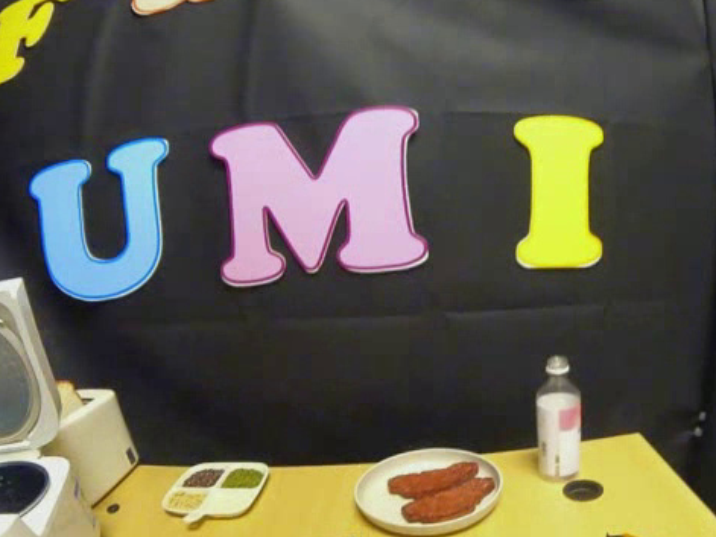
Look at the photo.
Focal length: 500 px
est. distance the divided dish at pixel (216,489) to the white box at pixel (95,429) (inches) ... 9.8
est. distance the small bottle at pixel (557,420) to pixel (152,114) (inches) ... 35.0
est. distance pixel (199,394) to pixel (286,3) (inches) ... 32.5
